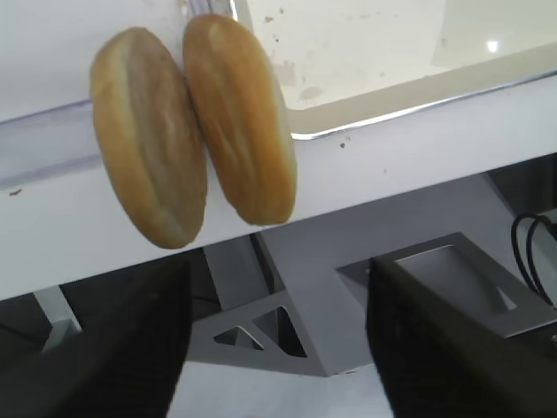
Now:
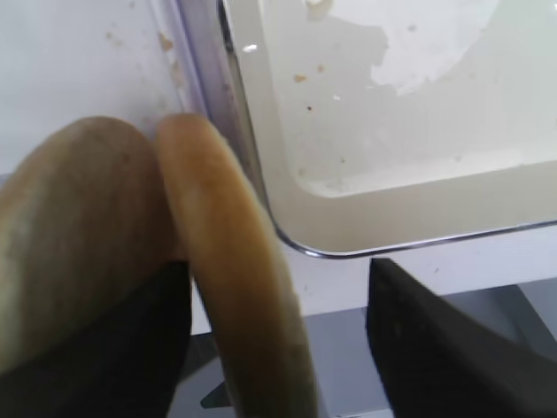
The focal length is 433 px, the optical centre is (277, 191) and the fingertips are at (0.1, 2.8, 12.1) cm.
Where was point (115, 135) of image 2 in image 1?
[153, 42]
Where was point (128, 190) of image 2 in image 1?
[166, 78]
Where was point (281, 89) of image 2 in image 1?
[258, 28]
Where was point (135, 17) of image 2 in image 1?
out of view
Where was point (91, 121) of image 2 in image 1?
[139, 30]
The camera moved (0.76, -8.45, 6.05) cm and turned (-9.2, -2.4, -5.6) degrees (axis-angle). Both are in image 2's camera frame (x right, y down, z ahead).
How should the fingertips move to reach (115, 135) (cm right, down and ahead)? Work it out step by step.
Match in image 1: (153, 42)
Lens distortion: small
Without the rotation = (153, 42) rotated by (9.2, 2.4, 5.6) degrees = (184, -50)
Disparity in y = -50 - 135 = -185 px
Pixels from centre = -50 - 191 = -241 px
Depth = (focal length × move down - pixels from centre × move ahead) / disparity = (433 × (-8.45) - (-241) × 6.05) / (-185) = (-3658.85 - (-1458.05)) / (-185) = -2200.8 / (-185) = 11.9 cm
Right of the camera = (x - centre x) × depth / focal length = (115 - 277) × 11.9 / 433 = -4.5 cm
Down from the camera = (y - centre y) × depth / focal length = (135 - 191) × 11.9 / 433 = -1.5 cm
Offset = (right, down, depth) - fingertips = (-4.5, -1.5, 11.9) - (0.1, 2.8, 12.1) = (-4.6, -4.3, -0.2) cm
Between the fingers? no
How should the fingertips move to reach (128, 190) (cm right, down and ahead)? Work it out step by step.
Match in image 1: (166, 78)
Lens distortion: small
Without the rotation = (166, 78) rotated by (9.2, 2.4, 5.6) degrees = (195, -9)
Disparity in y = -9 - 190 = -199 px
Pixels from centre = -9 - 191 = -200 px
Depth = (focal length × move down - pixels from centre × move ahead) / disparity = (433 × (-8.45) - (-200) × 6.05) / (-199) = (-3658.85 - (-1210)) / (-199) = -2448.85 / (-199) = 12.3 cm
Right of the camera = (x - centre x) × depth / focal length = (128 - 277) × 12.3 / 433 = -4.2 cm
Down from the camera = (y - centre y) × depth / focal length = (190 - 191) × 12.3 / 433 = 0.0 cm
Offset = (right, down, depth) - fingertips = (-4.2, 0.0, 12.3) - (0.1, 2.8, 12.1) = (-4.3, -2.8, 0.2) cm
Between the fingers? no
